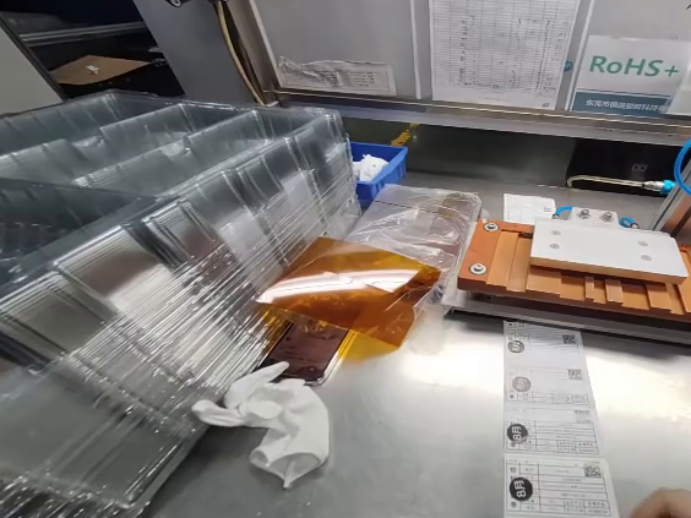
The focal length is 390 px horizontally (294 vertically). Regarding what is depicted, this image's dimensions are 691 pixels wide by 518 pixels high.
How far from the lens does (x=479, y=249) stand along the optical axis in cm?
44.0

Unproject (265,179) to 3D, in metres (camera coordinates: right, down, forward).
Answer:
(-0.072, -0.100, 0.397)

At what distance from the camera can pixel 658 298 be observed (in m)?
0.344

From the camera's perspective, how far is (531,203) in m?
0.610

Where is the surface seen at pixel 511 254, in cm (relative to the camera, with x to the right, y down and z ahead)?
(18.9, -0.3, 42.9)

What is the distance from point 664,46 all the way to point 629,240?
0.376 meters

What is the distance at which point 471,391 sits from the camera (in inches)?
16.03

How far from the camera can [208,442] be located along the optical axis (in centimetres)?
43.9

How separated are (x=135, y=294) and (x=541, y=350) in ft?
1.237

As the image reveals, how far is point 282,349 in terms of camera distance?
1.667 ft

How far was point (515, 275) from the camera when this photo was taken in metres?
0.406

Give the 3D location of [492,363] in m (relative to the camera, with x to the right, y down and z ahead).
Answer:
(0.158, 0.155, 0.423)

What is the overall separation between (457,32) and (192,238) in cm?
51.0

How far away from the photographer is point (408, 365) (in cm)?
44.7

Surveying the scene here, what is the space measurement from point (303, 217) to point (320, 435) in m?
0.279

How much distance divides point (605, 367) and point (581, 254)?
170 millimetres

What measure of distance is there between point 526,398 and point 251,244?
1.104 ft

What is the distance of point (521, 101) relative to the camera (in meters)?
0.539
